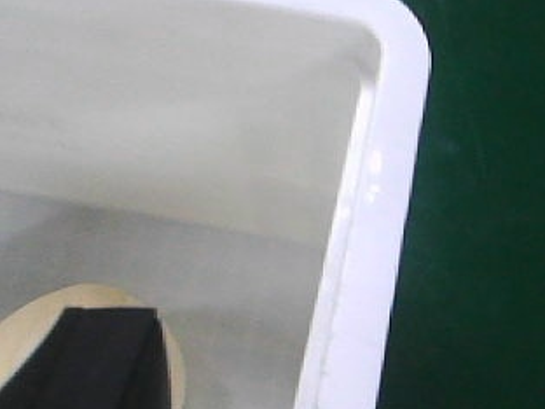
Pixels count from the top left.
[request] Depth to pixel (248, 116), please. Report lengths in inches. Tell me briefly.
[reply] Looking through the camera, pixel (248, 116) is about 12.8 inches away.
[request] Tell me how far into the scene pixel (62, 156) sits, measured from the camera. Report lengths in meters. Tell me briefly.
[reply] Seen from the camera, pixel (62, 156) lies at a depth of 0.416 meters.
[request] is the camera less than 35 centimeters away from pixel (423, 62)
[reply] yes
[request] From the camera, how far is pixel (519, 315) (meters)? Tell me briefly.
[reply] The camera sees pixel (519, 315) at a depth of 0.442 meters.
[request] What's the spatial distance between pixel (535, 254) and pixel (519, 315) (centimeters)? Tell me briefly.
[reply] The real-world distance between pixel (535, 254) and pixel (519, 315) is approximately 3.5 centimeters.
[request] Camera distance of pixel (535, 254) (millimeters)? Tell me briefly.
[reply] The camera is separated from pixel (535, 254) by 454 millimeters.
